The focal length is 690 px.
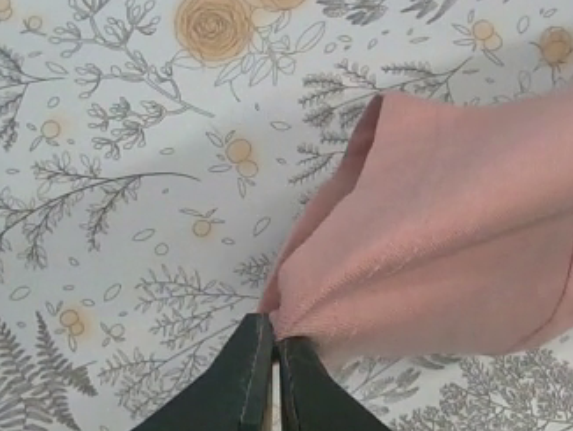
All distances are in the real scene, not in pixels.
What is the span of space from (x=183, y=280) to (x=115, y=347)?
4.7 centimetres

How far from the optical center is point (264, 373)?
108mm

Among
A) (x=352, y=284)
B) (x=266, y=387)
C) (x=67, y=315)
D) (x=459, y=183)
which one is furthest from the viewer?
(x=67, y=315)

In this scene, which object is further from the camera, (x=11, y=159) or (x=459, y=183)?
(x=11, y=159)

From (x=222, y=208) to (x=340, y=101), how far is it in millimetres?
80

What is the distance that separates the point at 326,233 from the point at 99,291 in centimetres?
21.1

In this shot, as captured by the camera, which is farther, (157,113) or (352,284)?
(157,113)

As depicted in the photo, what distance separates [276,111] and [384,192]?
188 mm

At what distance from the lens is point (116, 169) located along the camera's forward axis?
34.2 centimetres

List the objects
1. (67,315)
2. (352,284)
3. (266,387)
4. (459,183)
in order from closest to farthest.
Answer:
(266,387) → (352,284) → (459,183) → (67,315)

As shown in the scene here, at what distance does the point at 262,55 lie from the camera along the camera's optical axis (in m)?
0.351

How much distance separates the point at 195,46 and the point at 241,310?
5.27 inches

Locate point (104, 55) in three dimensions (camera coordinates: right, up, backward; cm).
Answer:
(-9.1, 8.0, -34.8)

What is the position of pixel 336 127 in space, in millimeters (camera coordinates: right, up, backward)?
(25, 44, -348)

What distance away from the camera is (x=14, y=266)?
336 millimetres

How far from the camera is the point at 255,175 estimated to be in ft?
1.130

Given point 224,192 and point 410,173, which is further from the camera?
point 224,192

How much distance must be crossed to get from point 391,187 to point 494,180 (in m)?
0.025

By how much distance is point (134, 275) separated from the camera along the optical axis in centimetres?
33.7

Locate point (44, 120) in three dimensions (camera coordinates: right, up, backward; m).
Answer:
(-0.120, 0.047, -0.343)

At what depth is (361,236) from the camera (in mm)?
151

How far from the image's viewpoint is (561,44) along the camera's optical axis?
1.171 feet

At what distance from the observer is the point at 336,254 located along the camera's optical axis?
0.146m
